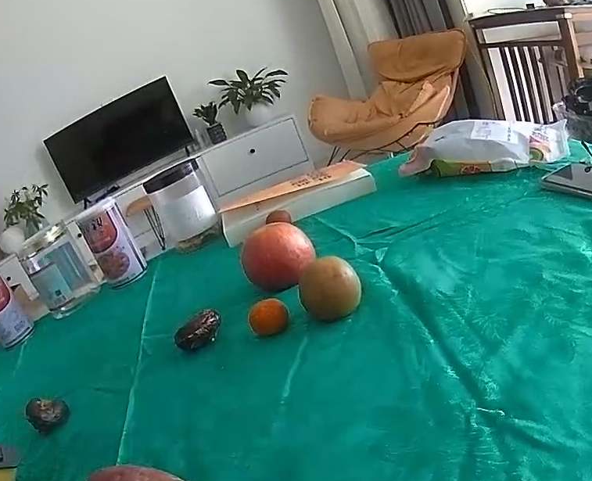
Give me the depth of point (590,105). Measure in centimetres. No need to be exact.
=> 76 centimetres.
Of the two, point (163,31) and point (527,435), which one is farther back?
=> Point (163,31).
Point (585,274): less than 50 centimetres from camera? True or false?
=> True.
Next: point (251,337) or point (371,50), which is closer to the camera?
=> Point (251,337).
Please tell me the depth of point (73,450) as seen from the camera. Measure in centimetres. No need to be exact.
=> 33 centimetres.
